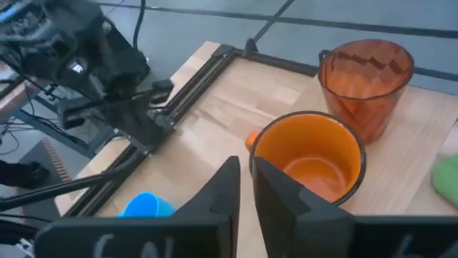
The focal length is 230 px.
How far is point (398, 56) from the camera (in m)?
0.245
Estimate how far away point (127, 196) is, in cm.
62.5
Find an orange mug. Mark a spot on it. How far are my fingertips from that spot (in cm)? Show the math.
Where the fingertips would meet: pixel (251, 169), depth ≈ 10.9 cm
Orange mug: pixel (309, 144), depth ≈ 29.2 cm
Ahead = object depth - fingertip depth = 29.2 - 10.9 = 18.3 cm
Right of the fingertips ≈ 9.1 cm
Down from the fingertips ≈ 0.1 cm
Straight-line distance = √(ahead² + right² + down²) = √(18.3² + 9.1² + 0.1²) = 20.4 cm
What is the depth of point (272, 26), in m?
2.372
